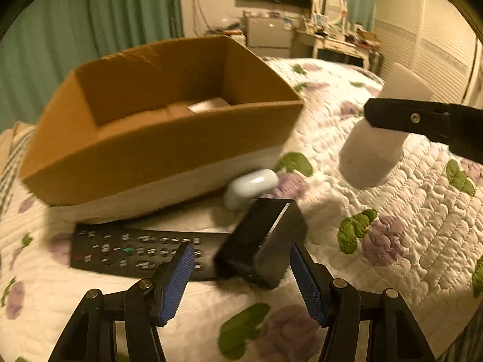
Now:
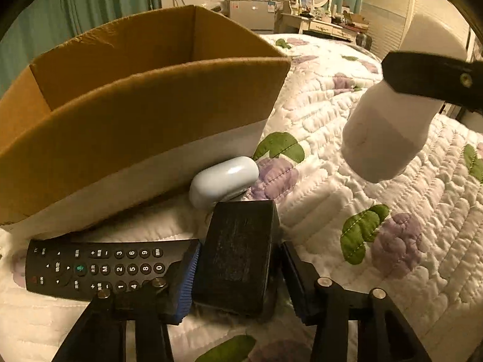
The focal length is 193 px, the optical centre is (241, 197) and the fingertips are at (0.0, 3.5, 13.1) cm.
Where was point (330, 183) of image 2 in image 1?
[332, 193]
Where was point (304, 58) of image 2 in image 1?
[317, 85]
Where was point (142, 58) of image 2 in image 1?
[179, 78]
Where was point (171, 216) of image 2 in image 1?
[208, 213]
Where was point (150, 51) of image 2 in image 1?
[186, 72]
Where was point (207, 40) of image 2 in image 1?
[237, 70]
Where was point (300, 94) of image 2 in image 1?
[312, 120]
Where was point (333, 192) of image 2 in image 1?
[334, 199]
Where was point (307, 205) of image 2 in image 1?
[313, 210]
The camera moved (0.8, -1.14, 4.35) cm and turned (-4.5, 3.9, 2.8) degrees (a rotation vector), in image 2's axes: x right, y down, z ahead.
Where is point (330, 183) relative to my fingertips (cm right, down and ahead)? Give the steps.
Same point in image 1: (332, 193)
Lens distortion: too large to triangulate
Estimated depth ≈ 14.1 cm
Right of the camera ≈ 7.1 cm
Down from the camera ≈ -1.1 cm
From the fingertips = (right, down, depth) - fingertips = (7.1, -1.1, 14.1) - (0.0, 3.5, 13.1) = (7.1, -4.6, 1.0) cm
Between the fingers? no
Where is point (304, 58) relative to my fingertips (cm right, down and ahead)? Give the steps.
Same point in image 1: (317, 85)
Lens distortion: too large to triangulate
Estimated depth ≈ 21.7 cm
Right of the camera ≈ 9.3 cm
Down from the camera ≈ -20.3 cm
From the fingertips = (right, down, depth) - fingertips = (9.3, -20.3, 21.7) - (0.0, 3.5, 13.1) = (9.3, -23.8, 8.6) cm
Between the fingers? no
